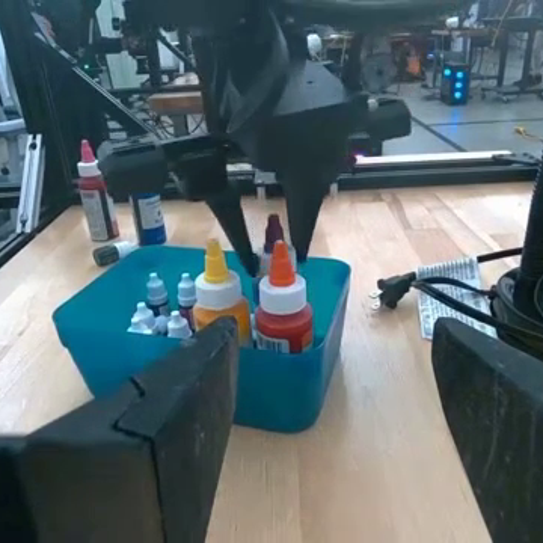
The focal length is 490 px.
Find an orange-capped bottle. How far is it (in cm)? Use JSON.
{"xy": [282, 315], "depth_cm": 27.1}
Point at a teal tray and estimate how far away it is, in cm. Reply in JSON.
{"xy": [282, 379], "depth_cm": 27.7}
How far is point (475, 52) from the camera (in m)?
4.079
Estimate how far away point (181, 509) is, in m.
0.071
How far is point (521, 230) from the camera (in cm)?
57.5
